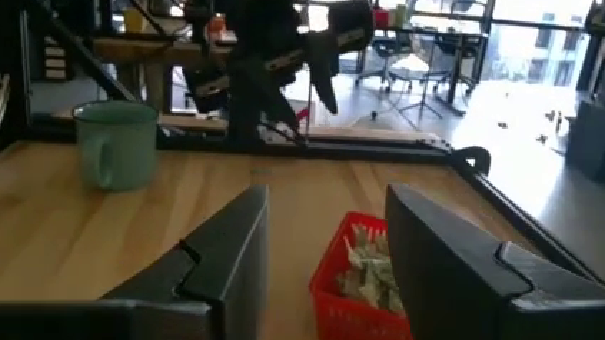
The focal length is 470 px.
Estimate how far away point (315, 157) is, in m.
0.794
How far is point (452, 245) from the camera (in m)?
0.076
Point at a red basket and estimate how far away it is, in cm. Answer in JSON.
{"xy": [364, 330], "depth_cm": 36.1}
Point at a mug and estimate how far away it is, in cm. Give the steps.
Pixel: (116, 123)
Edge pixels: (79, 146), (155, 146)
Apparent span = 155 − 79 = 76 px
Real span ≈ 9.3 cm
Depth = focal length × real span / apparent span = 470 × 9.3 / 76 = 57.5 cm
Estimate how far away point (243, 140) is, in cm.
78.3
